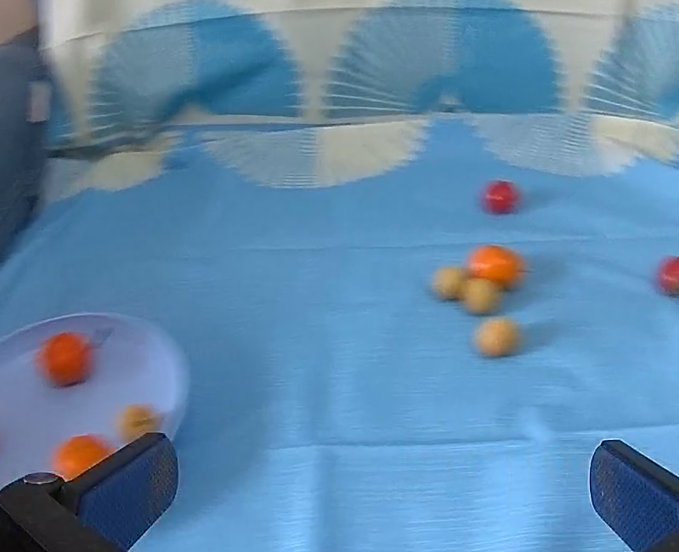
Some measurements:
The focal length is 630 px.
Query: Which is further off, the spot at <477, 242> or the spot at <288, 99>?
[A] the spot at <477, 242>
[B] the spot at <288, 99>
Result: [B]
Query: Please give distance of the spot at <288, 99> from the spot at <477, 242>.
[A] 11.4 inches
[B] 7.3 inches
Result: [A]
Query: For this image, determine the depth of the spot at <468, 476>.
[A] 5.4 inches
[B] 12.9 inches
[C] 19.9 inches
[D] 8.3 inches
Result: [B]
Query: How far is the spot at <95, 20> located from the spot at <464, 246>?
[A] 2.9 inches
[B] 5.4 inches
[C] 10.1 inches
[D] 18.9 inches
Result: [D]
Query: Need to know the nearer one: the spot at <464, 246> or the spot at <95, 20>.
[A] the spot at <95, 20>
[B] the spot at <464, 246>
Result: [B]
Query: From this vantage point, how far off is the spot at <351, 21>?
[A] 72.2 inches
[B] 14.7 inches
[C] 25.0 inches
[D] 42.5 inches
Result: [C]
